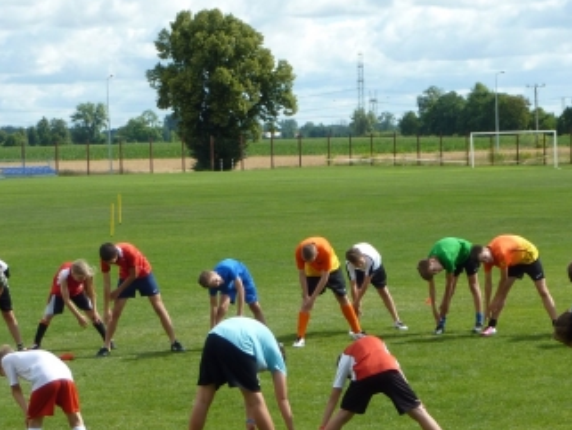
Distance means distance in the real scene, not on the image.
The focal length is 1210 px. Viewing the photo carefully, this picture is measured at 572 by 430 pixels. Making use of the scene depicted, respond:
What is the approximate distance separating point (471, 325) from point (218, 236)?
1822 centimetres

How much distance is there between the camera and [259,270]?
99.0ft

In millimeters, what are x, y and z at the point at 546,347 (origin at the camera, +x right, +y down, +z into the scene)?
(4034, 2045, 18651)

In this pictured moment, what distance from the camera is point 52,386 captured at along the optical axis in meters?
11.8

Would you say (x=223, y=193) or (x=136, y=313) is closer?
(x=136, y=313)

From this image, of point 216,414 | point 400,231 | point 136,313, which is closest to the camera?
point 216,414

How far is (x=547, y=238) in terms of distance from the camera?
35.9m

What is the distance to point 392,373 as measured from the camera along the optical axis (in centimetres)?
1166

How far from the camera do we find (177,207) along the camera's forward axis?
51.2m

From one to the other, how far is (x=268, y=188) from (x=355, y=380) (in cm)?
5357

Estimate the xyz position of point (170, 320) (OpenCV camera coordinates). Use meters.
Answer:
(-2.01, 1.82, 21.01)

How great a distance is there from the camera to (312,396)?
15.7 m

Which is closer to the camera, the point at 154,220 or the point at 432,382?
the point at 432,382

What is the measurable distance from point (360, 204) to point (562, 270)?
2236cm

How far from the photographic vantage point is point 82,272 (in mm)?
18139

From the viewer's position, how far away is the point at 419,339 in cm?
1976

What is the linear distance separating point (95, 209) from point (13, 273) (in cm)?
2090

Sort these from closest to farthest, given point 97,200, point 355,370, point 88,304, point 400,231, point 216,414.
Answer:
point 355,370 < point 216,414 < point 88,304 < point 400,231 < point 97,200

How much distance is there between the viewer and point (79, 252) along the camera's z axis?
34.5 metres

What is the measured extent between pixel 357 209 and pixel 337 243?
1249 cm

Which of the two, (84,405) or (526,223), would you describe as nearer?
(84,405)

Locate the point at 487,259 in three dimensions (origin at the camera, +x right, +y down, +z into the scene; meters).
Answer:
(3.24, 0.72, 19.39)

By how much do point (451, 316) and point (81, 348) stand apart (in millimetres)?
6769
